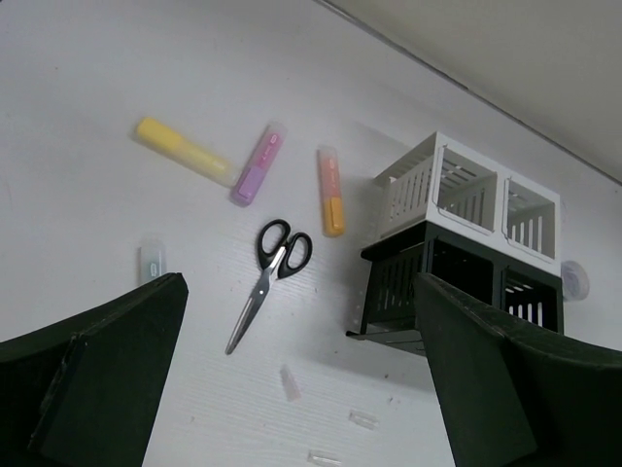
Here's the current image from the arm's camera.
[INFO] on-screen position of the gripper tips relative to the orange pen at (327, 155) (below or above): Below
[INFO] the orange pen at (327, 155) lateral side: Right
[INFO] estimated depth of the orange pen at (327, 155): 487 millimetres
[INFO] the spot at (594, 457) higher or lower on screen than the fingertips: Lower
